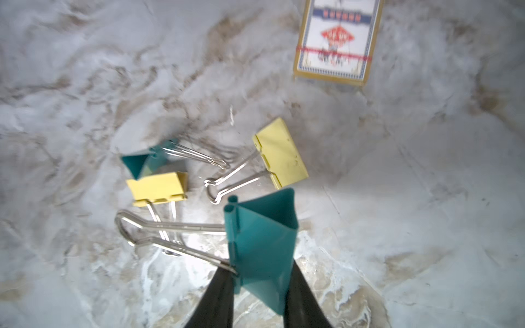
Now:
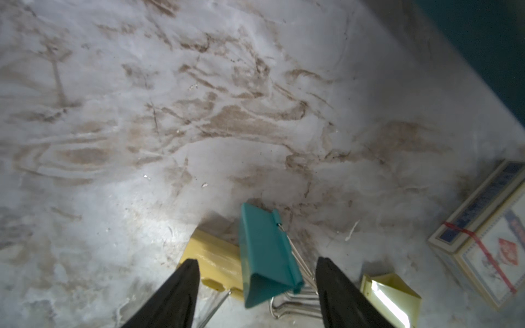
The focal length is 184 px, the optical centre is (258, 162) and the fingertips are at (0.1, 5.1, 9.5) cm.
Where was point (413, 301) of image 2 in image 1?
[279, 124]
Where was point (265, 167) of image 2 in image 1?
[155, 119]
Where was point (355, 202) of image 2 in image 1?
[221, 96]
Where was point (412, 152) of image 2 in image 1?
[236, 35]
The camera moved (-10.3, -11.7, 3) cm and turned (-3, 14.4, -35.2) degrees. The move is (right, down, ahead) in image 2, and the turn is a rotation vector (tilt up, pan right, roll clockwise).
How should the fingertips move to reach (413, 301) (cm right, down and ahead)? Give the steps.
In image 1: (279, 124)
Lens distortion: small
With the camera's turn undone = (279, 124) rotated by (3, -14.4, 35.2) degrees = (256, 120)
Parallax in y = 120 - 301 = -181 px
Pixels from centre = 120 - 162 = -42 px
Depth = (focal length * move down - pixels from centre * move ahead) / parallax = (184 * (-11.7) - (-42) * 3) / (-181) = (-2152.8 - (-126)) / (-181) = -2026.8 / (-181) = 11.2 cm
Right of the camera: about 9.5 cm
Down from the camera: about 7.9 cm
Offset = (right, down, depth) - fingertips = (9.5, 7.9, 11.2) - (0.1, 5.1, 9.5) = (9.4, 2.8, 1.7) cm
Between the fingers? no
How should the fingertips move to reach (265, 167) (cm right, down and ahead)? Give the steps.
In image 1: (155, 119)
Lens distortion: small
With the camera's turn undone = (155, 119) rotated by (3, -14.4, 35.2) degrees = (143, 23)
Parallax in y = 23 - 167 = -144 px
Pixels from centre = 23 - 162 = -139 px
Depth = (focal length * move down - pixels from centre * move ahead) / parallax = (184 * (-11.7) - (-139) * 3) / (-144) = (-2152.8 - (-417)) / (-144) = -1735.8 / (-144) = 12.1 cm
Right of the camera = (x - centre x) * depth / focal length = (265 - 258) * 12.1 / 184 = 0.5 cm
Down from the camera = (y - centre y) * depth / focal length = (167 - 162) * 12.1 / 184 = 0.3 cm
Offset = (right, down, depth) - fingertips = (0.5, 0.3, 12.1) - (0.1, 5.1, 9.5) = (0.4, -4.8, 2.6) cm
Between the fingers? no
